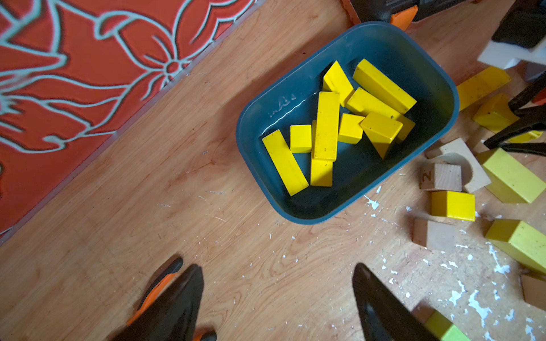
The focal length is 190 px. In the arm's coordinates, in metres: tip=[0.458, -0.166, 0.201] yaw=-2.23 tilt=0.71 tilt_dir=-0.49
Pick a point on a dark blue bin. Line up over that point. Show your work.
Dark blue bin: pixel (325, 212)
Going straight down, the gripper lands at: (294, 234)
Offset right in the image ≈ 0.039 m
Offset up in the image ≈ 0.028 m
Image right, in the arm's axes = (cos(yaw), sin(yaw)) = (cos(-2.23), sin(-2.23)) = (-0.612, -0.790)
Image up, in the arm's axes = (-sin(yaw), cos(yaw)) = (0.790, -0.612)
Move = offset right * image right + offset up * image up = 0.039 * (-0.612, -0.790) + 0.028 * (0.790, -0.612) = (-0.002, -0.048) m
Goal = tip + move = (0.458, -0.166) + (-0.002, -0.048) = (0.456, -0.214) m
Length of the move = sqrt((-0.002)^2 + (-0.048)^2) = 0.048 m
Lined up before the move (within 0.02 m)? 0.048 >= 0.02, so no
